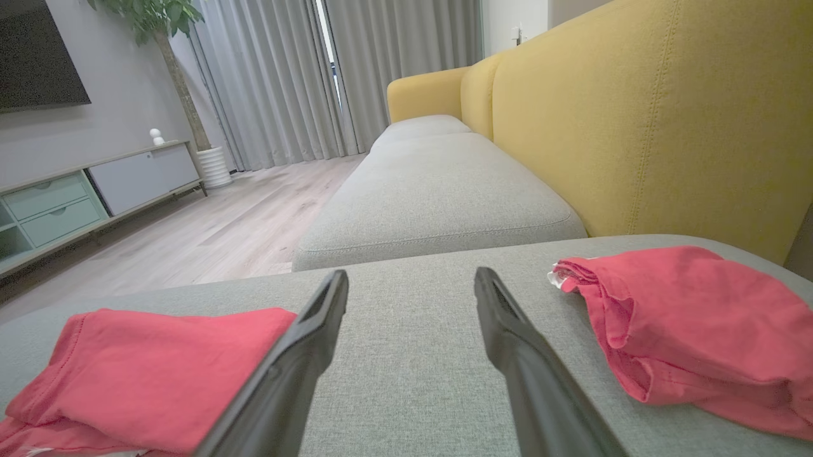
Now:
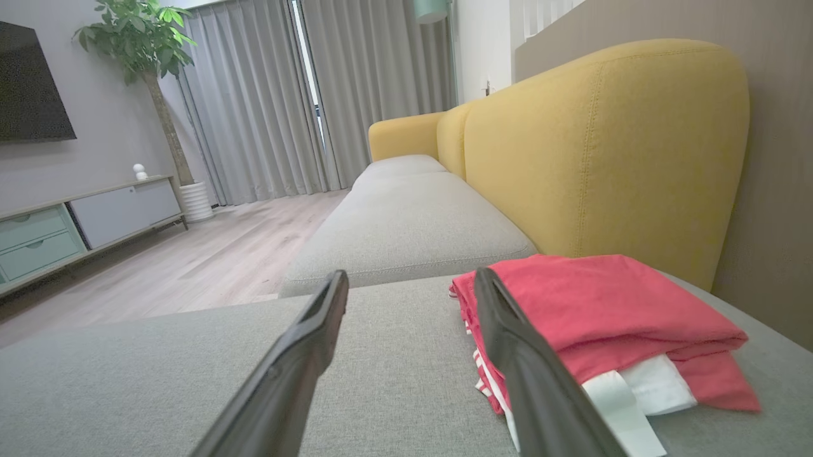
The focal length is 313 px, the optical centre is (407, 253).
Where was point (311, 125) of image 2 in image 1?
[327, 85]
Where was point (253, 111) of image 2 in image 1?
[267, 71]
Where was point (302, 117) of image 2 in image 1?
[318, 76]
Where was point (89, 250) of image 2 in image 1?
[111, 217]
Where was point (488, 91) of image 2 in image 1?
[519, 41]
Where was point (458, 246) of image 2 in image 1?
[490, 215]
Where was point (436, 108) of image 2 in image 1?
[460, 63]
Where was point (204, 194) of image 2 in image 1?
[221, 159]
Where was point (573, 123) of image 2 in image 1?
[639, 64]
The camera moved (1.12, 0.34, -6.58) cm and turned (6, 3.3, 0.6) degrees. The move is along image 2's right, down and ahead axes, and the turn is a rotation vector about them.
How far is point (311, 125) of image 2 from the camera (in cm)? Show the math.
In image 1: (327, 85)
Lens distortion: small
Without the rotation = (327, 85) rotated by (-6, -3.3, -0.6) degrees = (310, 124)
Disparity in x = 310 − 311 = -1 px, too small to triangulate
Estimated depth ≈ 345.9 cm
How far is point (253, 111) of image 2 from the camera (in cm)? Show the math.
In image 1: (267, 71)
Lens distortion: small
Without the rotation = (267, 71) rotated by (-6, -3.3, -0.6) degrees = (251, 110)
Disparity in x = 251 − 253 = -2 px, too small to triangulate
Estimated depth ≈ 339.7 cm
